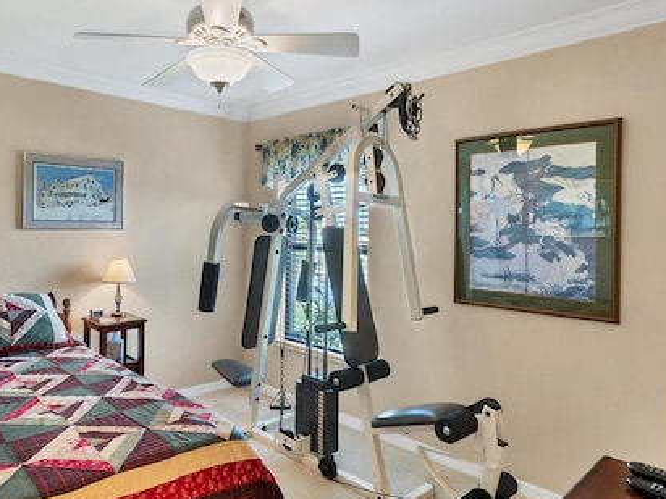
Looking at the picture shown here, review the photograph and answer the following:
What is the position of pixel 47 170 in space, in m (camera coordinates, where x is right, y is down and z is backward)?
(-1.95, -0.54, -2.97)

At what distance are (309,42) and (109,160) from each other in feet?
6.87

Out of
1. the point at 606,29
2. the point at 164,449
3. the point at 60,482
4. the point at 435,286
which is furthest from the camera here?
the point at 435,286

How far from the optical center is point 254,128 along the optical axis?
4187 millimetres

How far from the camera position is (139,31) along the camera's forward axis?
240 centimetres

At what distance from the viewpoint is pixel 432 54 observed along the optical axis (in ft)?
9.65

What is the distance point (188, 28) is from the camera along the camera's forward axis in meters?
1.86

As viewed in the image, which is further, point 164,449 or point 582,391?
point 582,391

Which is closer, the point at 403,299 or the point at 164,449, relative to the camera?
the point at 164,449

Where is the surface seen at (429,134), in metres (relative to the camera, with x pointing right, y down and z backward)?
(0.59, -0.73, -3.06)

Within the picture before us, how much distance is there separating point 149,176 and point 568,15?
9.48ft

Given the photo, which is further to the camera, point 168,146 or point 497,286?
point 168,146

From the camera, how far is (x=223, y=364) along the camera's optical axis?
321cm

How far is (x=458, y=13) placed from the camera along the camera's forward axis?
2415mm

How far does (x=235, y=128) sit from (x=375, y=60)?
1.60 metres

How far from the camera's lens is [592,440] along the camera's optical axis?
2.57m

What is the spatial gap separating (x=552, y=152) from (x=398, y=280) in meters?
1.18

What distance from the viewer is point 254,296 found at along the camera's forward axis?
123 inches

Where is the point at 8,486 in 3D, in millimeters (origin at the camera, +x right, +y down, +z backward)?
(-885, 649, -1215)

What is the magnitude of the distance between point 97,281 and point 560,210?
2999 millimetres

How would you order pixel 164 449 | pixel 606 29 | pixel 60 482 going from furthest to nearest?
pixel 606 29 > pixel 164 449 > pixel 60 482

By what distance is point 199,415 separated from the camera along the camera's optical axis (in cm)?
180

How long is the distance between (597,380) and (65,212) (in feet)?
10.9
